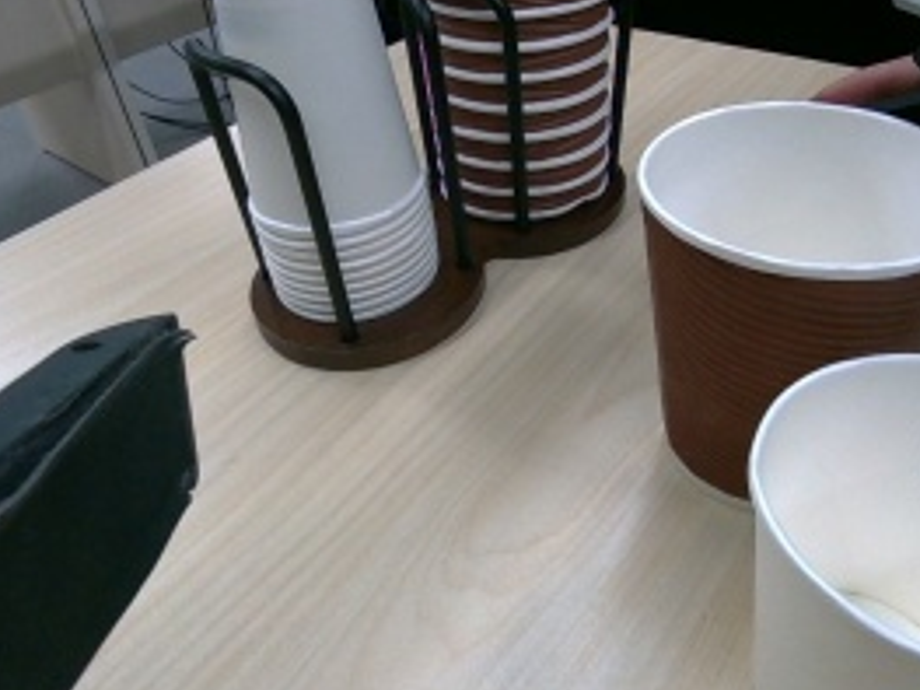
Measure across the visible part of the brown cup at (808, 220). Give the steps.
Physical size ≈ 9.9 cm
Edge pixels: (658, 353), (916, 126)
Size in the image = √((916 - 658)² + (353 - 126)²) = 344 px
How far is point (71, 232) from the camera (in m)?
0.419
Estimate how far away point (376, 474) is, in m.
0.270
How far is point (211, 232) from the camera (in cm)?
40.7
